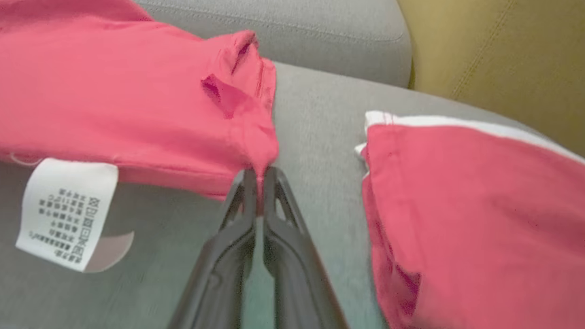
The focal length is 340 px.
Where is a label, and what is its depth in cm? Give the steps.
Position in the image: (69, 187)
Endpoints: (70, 268), (86, 162)
Size in the image = √((86 − 70)² + (268 − 162)²) = 107 px
Physical size ≈ 3.2 cm
Depth = focal length × physical size / size in the image = 340 × 3.2 / 107 = 10.2 cm
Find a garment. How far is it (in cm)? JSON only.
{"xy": [523, 279], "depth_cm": 13.3}
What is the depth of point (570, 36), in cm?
33.3
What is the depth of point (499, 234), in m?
0.147
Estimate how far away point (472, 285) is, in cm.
13.0
